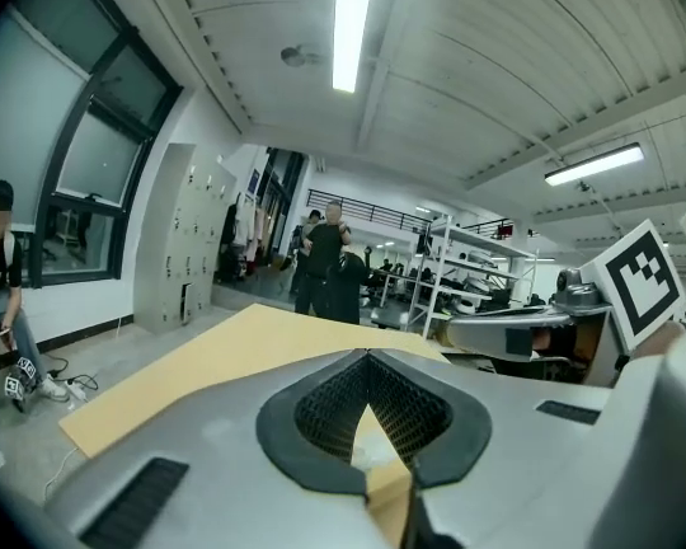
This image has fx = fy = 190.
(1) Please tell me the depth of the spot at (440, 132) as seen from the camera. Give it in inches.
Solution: Somewhere near 68.9 in.
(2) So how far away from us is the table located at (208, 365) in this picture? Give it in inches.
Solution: That's 18.1 in.
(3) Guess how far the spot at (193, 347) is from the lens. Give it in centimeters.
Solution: Estimated at 50.1 cm.
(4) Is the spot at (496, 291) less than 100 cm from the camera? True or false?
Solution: False
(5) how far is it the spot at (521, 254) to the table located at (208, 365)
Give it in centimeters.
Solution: Best guess: 383.1 cm.
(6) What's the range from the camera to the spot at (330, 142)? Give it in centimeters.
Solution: Estimated at 246.8 cm.
